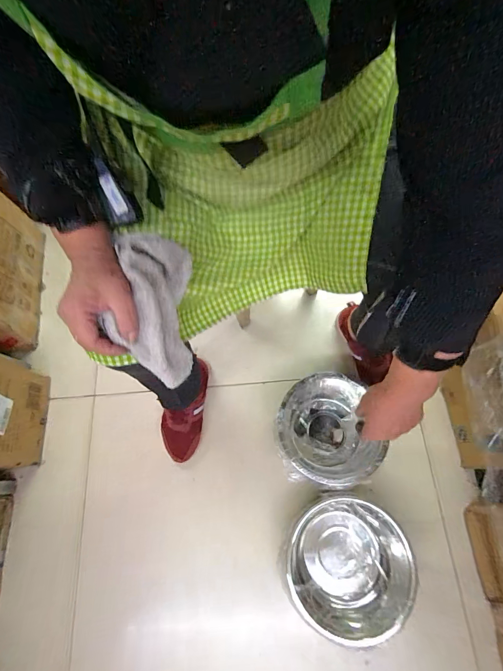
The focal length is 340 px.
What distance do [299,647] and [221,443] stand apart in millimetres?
425

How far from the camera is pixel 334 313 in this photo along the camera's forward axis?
86.6 centimetres

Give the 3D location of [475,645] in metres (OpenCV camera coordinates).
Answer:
(0.443, 0.614, 0.674)

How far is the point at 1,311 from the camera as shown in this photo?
31.56 inches

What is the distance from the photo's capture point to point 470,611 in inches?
27.18

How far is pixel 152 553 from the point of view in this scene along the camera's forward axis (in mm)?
748

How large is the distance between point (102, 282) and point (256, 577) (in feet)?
2.209

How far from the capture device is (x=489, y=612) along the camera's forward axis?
69.1cm

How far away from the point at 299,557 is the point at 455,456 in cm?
41.4

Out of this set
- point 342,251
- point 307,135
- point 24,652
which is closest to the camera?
point 307,135

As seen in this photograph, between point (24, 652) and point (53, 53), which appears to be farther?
point (24, 652)

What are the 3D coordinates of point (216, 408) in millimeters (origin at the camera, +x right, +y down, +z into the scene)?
(-85, 176, 820)

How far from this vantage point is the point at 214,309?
525 mm

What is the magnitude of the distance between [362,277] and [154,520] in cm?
69.3

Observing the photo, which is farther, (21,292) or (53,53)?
(21,292)

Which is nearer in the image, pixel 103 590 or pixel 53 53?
pixel 53 53

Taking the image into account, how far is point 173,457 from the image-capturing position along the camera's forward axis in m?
0.773

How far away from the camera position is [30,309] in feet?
2.916

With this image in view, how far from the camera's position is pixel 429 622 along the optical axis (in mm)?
694

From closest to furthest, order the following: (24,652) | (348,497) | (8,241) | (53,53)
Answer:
1. (53,53)
2. (348,497)
3. (24,652)
4. (8,241)

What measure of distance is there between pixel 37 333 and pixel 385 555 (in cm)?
97.1

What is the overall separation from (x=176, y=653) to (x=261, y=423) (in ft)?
1.628

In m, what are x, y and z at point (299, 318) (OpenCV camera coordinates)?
(0.142, -0.050, 1.014)
